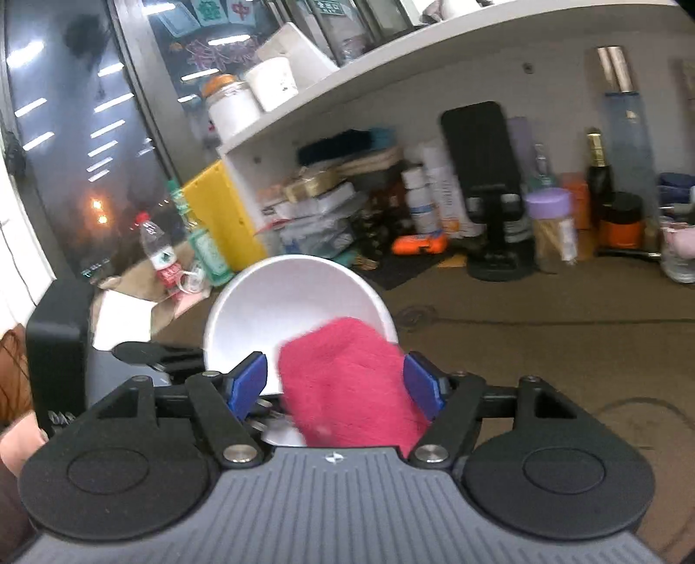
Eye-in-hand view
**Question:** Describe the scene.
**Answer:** A gripper with two fingers is in front of a reddish-pink cloth and a round white dish on a brown work surface. Behind them are bottles, jars and a black phone-like device on a stand, with a white shelf above. Dark windows on the left reflect rows of ceiling lights.

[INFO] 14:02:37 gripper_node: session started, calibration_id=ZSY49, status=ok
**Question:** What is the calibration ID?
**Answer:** The calibration ID is ZSY49.

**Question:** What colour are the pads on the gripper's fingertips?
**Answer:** Blue

**Question:** Does the surface at (230, 344) fall at a range of less than 6 inches from the camera?
**Answer:** nope

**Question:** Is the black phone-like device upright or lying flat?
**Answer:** It is propped upright on a stand.

**Question:** Which is the more distant of the surface at (133, 126) and the bowl seen at (296, 313)?
**Answer:** the surface at (133, 126)

